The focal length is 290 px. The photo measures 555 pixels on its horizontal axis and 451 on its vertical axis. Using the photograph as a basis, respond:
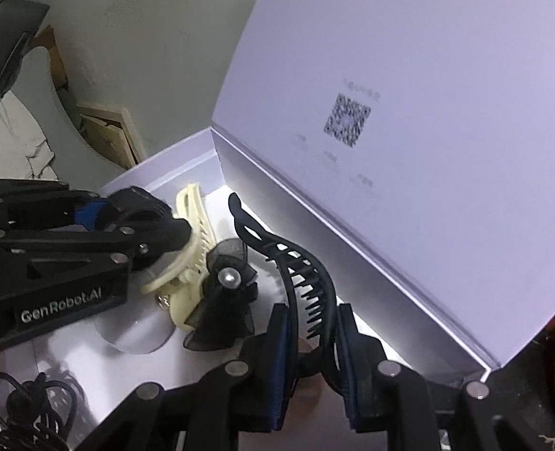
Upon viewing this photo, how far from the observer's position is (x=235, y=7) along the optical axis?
0.957 ft

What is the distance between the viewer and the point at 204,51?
37.2 centimetres

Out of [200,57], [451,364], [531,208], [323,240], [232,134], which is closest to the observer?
[531,208]

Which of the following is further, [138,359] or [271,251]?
[138,359]

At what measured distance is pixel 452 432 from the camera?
5.5cm

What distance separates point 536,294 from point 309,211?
0.107 m

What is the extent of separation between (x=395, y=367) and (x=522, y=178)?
7.3 cm

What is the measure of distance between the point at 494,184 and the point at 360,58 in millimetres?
76

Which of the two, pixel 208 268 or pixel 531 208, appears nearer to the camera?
pixel 531 208

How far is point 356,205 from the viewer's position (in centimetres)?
12.2

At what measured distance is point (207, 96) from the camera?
0.437 meters

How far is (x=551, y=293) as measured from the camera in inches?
2.49

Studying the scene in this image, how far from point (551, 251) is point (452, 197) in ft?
0.136

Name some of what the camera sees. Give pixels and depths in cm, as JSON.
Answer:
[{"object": "black banana hair clip", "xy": [294, 268], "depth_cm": 12.7}, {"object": "pearl", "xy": [229, 278], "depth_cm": 14.4}, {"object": "raised lid", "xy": [480, 120], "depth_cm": 7.8}]

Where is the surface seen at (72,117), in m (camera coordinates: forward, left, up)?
(0.819, 0.753, 0.392)

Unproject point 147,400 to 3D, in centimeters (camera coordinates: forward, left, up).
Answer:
(6.3, 3.7, -4.6)

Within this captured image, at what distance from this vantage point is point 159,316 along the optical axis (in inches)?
5.72

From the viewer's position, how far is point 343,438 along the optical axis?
11.7 cm
